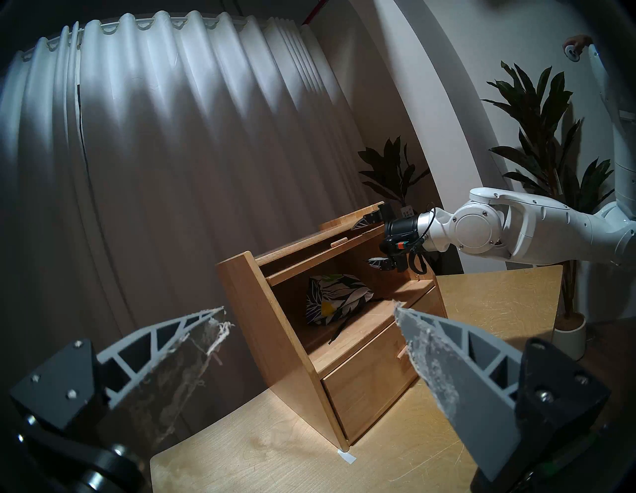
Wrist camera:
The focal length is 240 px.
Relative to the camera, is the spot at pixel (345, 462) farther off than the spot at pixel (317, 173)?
No.
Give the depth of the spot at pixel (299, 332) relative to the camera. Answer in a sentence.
The photo places the spot at pixel (299, 332) at a depth of 0.57 m.
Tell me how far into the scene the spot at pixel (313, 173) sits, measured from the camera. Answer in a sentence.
From the viewpoint of this photo, the spot at pixel (313, 173) is 1.62 m away.
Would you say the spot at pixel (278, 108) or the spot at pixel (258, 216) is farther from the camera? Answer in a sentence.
Between the spot at pixel (278, 108) and the spot at pixel (258, 216), the one lying at greater depth is the spot at pixel (278, 108).
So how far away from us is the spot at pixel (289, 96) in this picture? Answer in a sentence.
From where the picture was taken, the spot at pixel (289, 96) is about 1.65 m away.
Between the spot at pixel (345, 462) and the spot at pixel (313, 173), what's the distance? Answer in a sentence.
Measured in 3D, the distance from the spot at pixel (345, 462) to the spot at pixel (313, 173) is 1.52 m.
